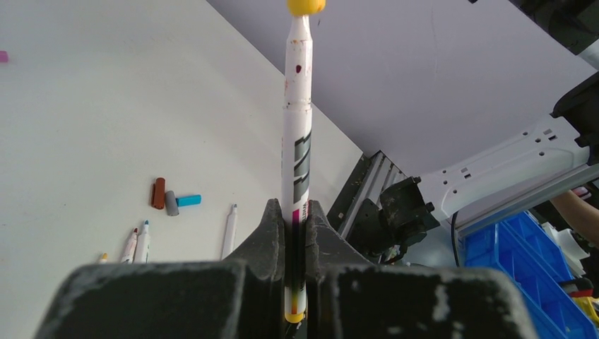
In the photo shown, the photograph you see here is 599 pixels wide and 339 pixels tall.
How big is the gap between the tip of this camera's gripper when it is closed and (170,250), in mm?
257

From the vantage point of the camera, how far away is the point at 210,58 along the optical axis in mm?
599

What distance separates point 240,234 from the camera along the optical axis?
41.1 centimetres

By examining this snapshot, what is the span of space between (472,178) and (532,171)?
0.068 meters

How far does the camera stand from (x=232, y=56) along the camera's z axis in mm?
651

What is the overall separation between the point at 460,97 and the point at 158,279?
0.751m

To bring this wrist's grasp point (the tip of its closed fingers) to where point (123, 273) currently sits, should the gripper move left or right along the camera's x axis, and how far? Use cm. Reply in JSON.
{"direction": "left", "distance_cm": 1.8}

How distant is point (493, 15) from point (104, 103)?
690 millimetres

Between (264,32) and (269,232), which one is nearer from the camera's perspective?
(269,232)

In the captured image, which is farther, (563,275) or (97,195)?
(563,275)

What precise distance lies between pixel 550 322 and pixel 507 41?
1.874 feet

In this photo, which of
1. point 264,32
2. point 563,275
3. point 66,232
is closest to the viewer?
point 66,232

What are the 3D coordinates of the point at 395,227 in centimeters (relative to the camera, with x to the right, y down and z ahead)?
(14.4, 8.6, 46.1)

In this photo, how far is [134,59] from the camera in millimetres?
479

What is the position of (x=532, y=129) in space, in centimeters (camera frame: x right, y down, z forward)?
(30.3, -5.4, 39.4)

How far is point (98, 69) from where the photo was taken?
0.429 metres

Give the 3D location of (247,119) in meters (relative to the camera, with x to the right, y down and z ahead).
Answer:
(-0.099, -0.095, 0.560)

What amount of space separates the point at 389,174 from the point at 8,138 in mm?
686

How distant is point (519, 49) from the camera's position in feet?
1.936

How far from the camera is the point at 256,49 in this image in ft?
2.397

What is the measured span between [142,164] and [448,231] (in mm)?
720

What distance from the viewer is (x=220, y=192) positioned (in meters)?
0.432

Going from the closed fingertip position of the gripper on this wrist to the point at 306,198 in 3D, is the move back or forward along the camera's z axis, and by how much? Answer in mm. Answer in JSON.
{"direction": "back", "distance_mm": 40}

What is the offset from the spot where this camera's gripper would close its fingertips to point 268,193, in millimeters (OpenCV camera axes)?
(-50, 18, 338)

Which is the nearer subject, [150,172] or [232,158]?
[150,172]

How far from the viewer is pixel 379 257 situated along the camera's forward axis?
0.531 metres

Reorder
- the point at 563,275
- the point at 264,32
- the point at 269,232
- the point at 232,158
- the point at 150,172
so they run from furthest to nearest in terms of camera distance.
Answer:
the point at 563,275 → the point at 264,32 → the point at 232,158 → the point at 150,172 → the point at 269,232
